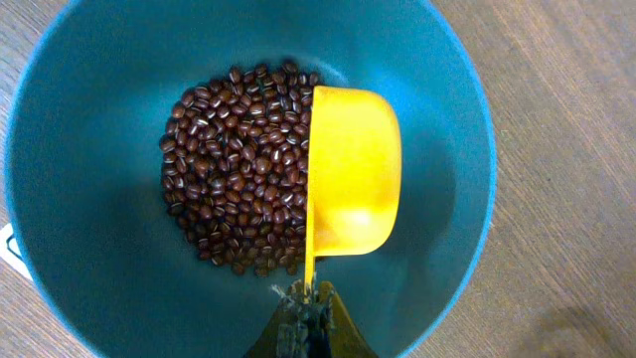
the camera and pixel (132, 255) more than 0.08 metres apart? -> Yes
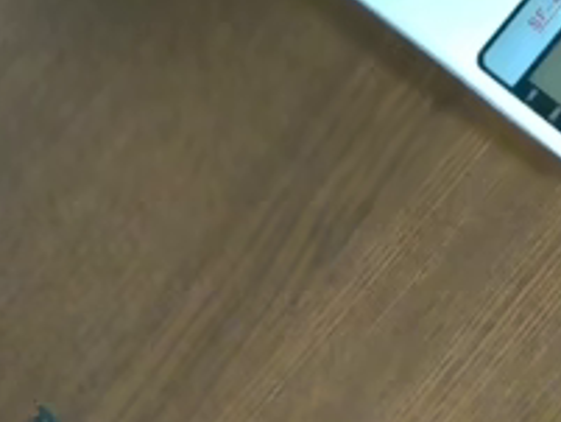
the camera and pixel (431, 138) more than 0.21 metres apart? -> Yes
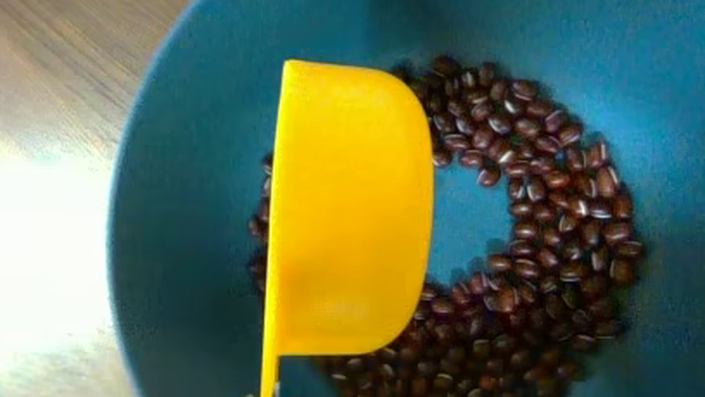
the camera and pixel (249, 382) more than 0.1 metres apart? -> Yes
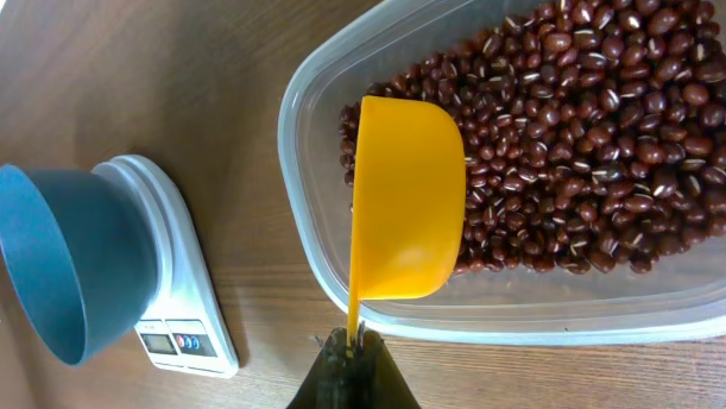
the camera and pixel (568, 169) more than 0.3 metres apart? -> No
